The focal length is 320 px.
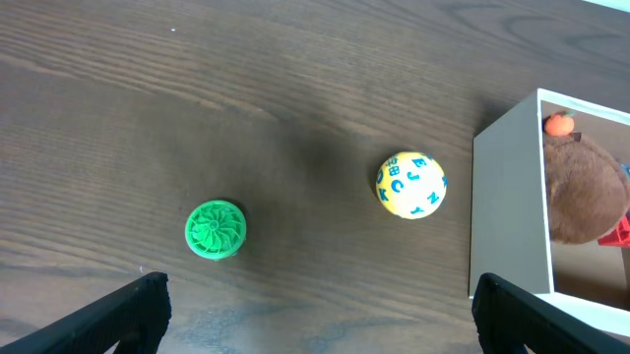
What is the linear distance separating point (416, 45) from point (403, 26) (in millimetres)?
36

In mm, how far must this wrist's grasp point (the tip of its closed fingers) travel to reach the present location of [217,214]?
206

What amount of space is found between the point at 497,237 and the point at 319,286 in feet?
0.56

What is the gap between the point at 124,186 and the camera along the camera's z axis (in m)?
0.30

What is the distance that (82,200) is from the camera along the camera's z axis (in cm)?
29.2

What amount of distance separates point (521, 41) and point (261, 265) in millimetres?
481

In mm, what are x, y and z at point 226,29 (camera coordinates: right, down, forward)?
(-111, -182, 390)

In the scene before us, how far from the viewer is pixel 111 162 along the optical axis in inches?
12.14

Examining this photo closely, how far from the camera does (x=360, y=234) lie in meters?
0.32

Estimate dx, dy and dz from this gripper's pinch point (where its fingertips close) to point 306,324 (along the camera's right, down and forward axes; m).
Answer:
(-0.009, 0.098, 0.189)

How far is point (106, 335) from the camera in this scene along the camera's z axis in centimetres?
7.0

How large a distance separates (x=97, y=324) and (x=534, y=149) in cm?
31.7

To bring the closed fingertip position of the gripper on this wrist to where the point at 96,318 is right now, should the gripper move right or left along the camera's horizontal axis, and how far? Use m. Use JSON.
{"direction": "left", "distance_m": 0.046}

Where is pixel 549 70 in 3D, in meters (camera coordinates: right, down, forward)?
(0.333, -0.153, 0.453)

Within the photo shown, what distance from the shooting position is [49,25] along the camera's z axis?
35.3cm

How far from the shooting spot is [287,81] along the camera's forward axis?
0.38m

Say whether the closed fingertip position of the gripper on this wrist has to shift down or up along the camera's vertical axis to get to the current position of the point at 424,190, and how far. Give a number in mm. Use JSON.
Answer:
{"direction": "up", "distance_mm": 22}

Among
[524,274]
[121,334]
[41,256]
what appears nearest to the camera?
[121,334]

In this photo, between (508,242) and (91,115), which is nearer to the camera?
(508,242)

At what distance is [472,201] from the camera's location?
354 mm

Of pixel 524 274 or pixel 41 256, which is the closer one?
pixel 524 274

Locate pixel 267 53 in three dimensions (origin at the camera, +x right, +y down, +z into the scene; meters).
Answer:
(-0.061, -0.149, 0.385)

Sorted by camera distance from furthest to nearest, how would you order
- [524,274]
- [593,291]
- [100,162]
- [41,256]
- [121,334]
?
[593,291]
[100,162]
[41,256]
[524,274]
[121,334]

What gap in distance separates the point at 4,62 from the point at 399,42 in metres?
0.45

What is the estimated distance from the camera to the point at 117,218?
0.29 m

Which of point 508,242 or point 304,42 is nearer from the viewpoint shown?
point 508,242

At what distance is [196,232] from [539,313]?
0.839 ft
